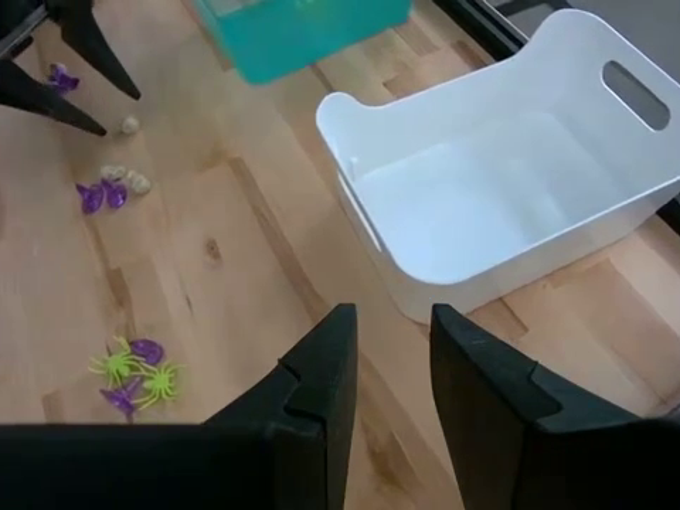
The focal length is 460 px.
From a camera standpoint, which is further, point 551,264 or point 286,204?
point 286,204

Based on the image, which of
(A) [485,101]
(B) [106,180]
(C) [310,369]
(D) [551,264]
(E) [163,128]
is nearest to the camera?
(C) [310,369]

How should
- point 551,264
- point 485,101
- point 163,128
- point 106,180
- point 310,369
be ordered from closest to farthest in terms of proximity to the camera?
point 310,369 < point 551,264 < point 485,101 < point 106,180 < point 163,128

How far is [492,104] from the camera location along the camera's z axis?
323mm

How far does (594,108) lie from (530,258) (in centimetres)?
15.2

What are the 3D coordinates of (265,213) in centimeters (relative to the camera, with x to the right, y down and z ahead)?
(-5.2, -3.0, 32.9)

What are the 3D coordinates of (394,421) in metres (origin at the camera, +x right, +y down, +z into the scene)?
(0.031, 0.093, 0.255)

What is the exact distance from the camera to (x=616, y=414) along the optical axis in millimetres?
59

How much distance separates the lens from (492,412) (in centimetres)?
7.0

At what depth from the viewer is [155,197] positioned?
1.131 feet

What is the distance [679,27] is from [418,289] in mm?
1952

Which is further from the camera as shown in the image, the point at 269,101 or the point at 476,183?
the point at 269,101

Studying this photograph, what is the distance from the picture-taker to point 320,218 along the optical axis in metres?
0.32

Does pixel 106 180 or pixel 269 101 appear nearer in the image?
pixel 106 180

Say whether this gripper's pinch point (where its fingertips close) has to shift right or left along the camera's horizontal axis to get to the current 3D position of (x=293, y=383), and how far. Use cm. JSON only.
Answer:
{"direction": "left", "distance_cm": 2.2}

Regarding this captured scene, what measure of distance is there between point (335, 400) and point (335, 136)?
0.23 meters

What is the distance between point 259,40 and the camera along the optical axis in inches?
14.10

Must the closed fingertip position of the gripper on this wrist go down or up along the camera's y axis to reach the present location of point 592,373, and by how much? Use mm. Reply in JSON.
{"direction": "down", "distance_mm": 50}

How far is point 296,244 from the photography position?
0.31m

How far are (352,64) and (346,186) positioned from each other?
191 millimetres

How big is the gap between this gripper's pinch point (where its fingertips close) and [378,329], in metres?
0.17

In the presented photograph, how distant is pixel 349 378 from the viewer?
0.08 metres

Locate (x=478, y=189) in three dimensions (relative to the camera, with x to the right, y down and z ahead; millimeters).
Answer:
(97, -46, 319)

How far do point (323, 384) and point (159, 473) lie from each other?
0.04 meters

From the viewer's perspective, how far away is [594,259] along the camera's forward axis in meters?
0.29

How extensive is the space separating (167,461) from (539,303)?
280 millimetres

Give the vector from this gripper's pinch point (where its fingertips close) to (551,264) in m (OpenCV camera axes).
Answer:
(0.109, -0.013, 0.155)
